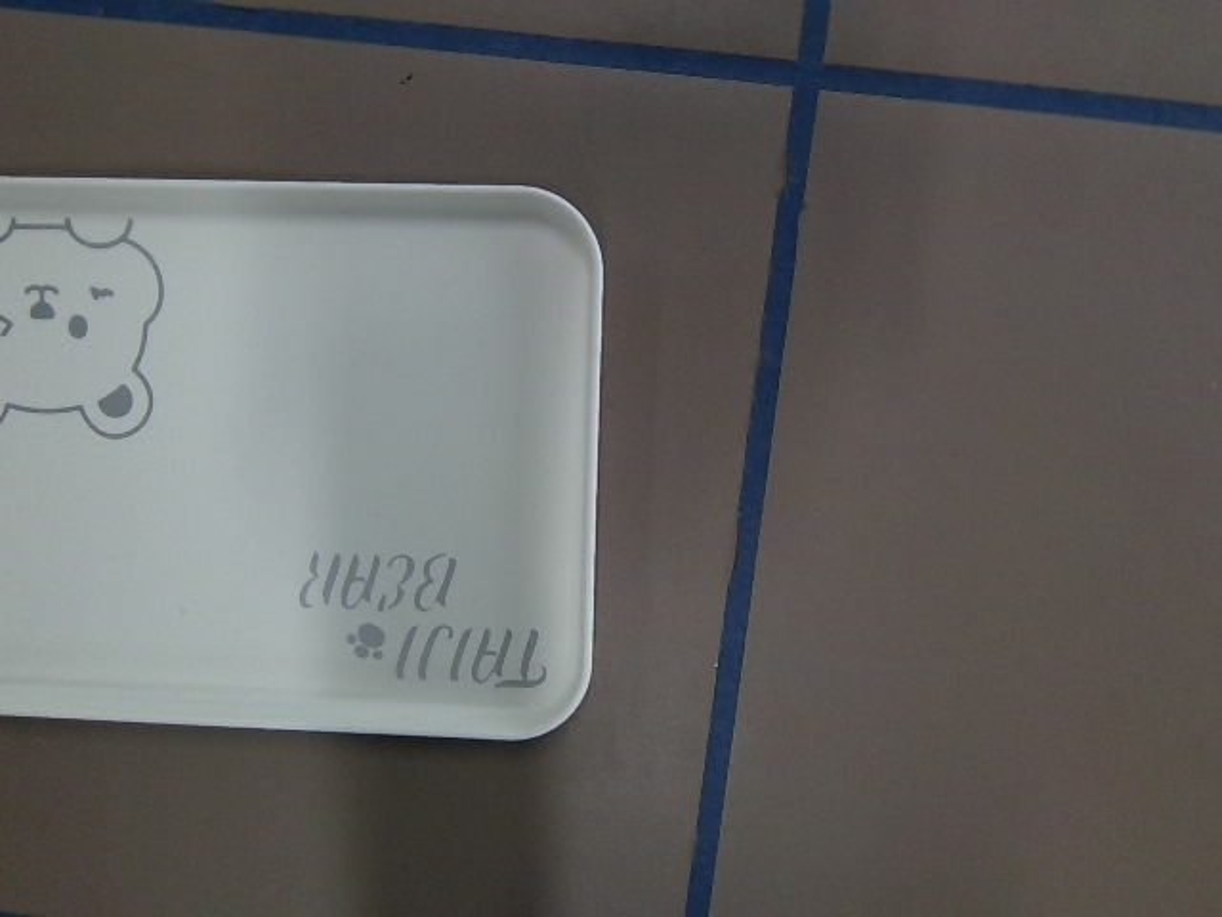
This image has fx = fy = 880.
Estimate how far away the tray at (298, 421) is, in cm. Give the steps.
Real span ≈ 22.5 cm
Opposite edges: (290, 728), (302, 184)
Span in pixels = √((302 - 290)² + (728 - 184)²) = 544 px
Depth = focal length · real span / span in pixels = 880 · 22.5 / 544 = 36.4 cm
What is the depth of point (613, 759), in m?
0.372
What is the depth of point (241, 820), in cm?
38.1
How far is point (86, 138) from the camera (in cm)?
36.1
